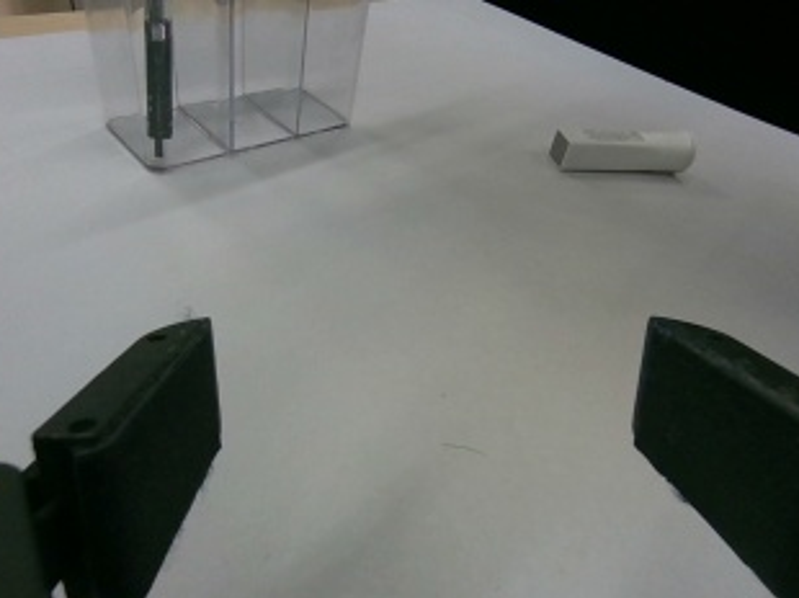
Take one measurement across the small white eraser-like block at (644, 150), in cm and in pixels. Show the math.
Real span ≈ 9.2 cm
Endpoints: (552, 150), (694, 150)
Span in the image = 694 − 552 = 142 px
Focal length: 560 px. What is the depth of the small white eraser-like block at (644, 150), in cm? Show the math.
Depth = focal length × real span / span in the image = 560 × 9.2 / 142 = 36.3 cm
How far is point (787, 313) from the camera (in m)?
0.275
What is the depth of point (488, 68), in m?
0.458
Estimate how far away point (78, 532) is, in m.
0.065
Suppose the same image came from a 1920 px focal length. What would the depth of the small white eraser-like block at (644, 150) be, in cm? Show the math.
Depth = focal length × real span / span in the image = 1920 × 9.2 / 142 = 124.4 cm
